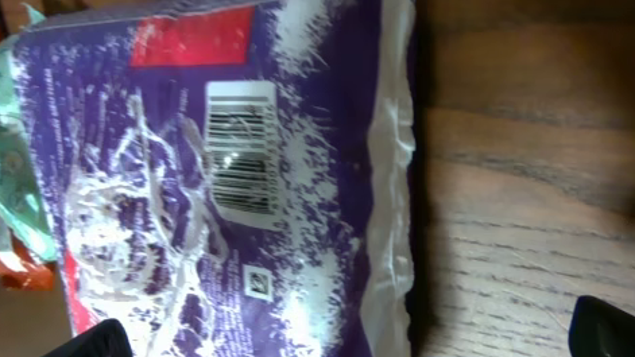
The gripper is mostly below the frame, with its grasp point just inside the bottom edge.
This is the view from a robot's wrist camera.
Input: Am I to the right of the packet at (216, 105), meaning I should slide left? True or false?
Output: True.
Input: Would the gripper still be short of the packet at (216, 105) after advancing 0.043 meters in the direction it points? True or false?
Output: False.
